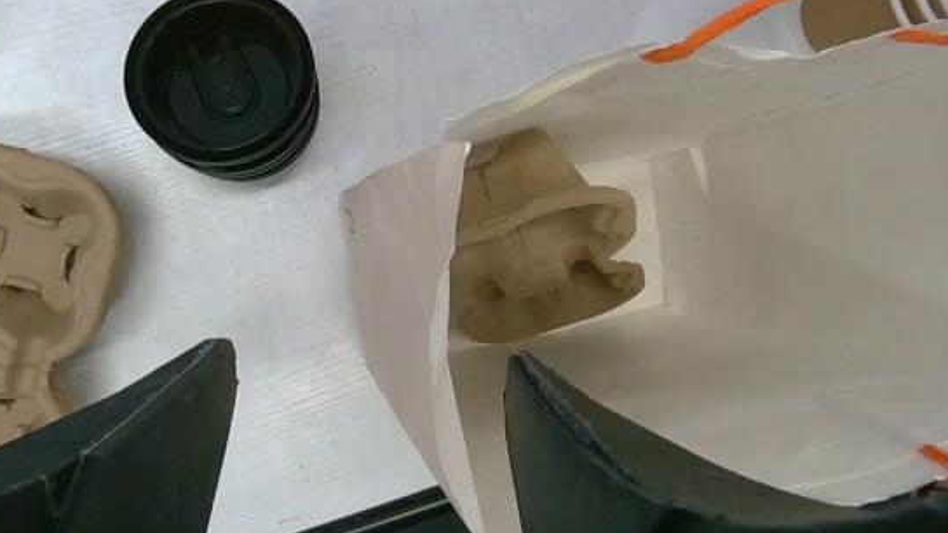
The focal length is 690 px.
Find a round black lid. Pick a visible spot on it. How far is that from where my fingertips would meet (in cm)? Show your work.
Where the fingertips would meet: pixel (367, 360), depth ~ 14.9 cm
Round black lid: pixel (222, 86), depth ~ 33.8 cm
Ahead = object depth - fingertip depth = 33.8 - 14.9 = 18.9 cm
Right of the fingertips ~ -7.8 cm
Down from the fingertips ~ -11.4 cm
Distance = sqrt(ahead**2 + right**2 + down**2) = sqrt(18.9**2 + (-7.8)**2 + (-11.4)**2) = 23.4 cm
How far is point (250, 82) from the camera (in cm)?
33.9
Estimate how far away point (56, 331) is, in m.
0.36
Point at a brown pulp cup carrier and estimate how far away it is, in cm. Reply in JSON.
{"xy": [4, 248], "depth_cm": 37.9}
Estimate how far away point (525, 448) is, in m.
0.12
